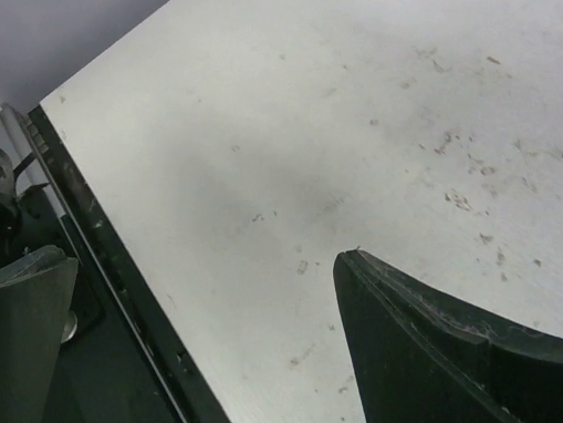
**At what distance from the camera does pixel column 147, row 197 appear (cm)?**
45.4 cm

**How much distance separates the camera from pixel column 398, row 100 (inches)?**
17.0 in

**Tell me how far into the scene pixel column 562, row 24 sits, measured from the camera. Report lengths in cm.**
42.7 cm

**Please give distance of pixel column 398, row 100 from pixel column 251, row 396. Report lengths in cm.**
27.4 cm

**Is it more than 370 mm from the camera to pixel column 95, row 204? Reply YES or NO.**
YES

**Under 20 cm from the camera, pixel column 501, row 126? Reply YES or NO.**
NO

